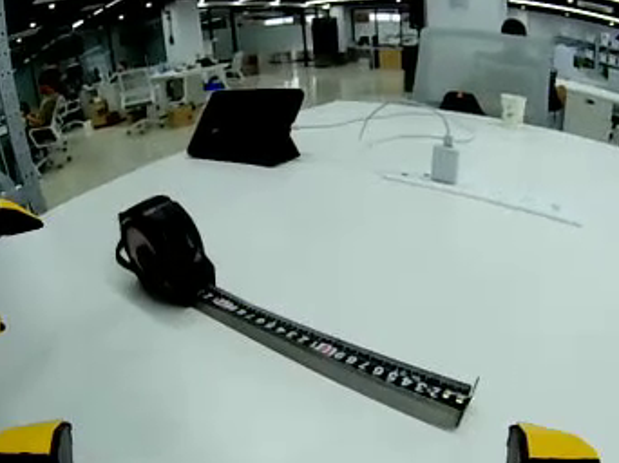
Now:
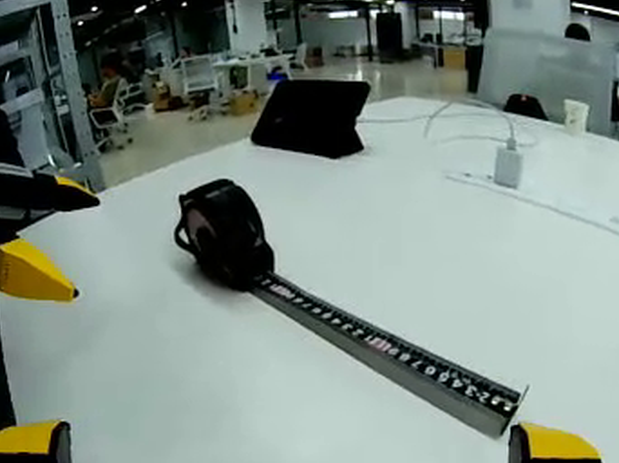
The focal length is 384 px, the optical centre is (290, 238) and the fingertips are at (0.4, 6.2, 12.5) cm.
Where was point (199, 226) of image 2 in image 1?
[139, 245]
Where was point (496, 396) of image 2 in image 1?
[447, 390]
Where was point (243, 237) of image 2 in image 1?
[182, 253]
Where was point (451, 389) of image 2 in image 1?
[401, 388]
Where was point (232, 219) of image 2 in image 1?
[171, 236]
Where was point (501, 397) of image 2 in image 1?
[452, 391]
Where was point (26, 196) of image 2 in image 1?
out of view
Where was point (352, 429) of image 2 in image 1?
[306, 435]
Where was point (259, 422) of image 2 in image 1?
[214, 435]
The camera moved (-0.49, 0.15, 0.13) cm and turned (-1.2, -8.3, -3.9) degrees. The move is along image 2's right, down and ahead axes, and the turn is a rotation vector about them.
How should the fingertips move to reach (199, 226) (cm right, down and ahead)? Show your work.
Same point in image 1: (139, 245)
Lens distortion: small
Without the rotation = (139, 245) rotated by (1.2, 8.3, 3.9) degrees = (200, 229)
Disparity in y = 229 − 226 = 3 px, too small to triangulate
Depth by eye ≈ 33.9 cm
Right of the camera ≈ -8.2 cm
Down from the camera ≈ -1.0 cm
From the fingertips = (right, down, depth) − fingertips = (-8.2, -1.0, 33.9) − (0.4, 6.2, 12.5) = (-8.6, -7.2, 21.4) cm
Between the fingers? no
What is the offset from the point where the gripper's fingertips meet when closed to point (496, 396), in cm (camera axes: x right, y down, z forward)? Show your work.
Same point in image 1: (447, 390)
Lens distortion: too large to triangulate
Depth by eye ≈ 19.1 cm
Right of the camera ≈ 12.3 cm
Down from the camera ≈ 9.5 cm
From the fingertips = (right, down, depth) − fingertips = (12.3, 9.5, 19.1) − (0.4, 6.2, 12.5) = (11.9, 3.3, 6.6) cm
Between the fingers? no
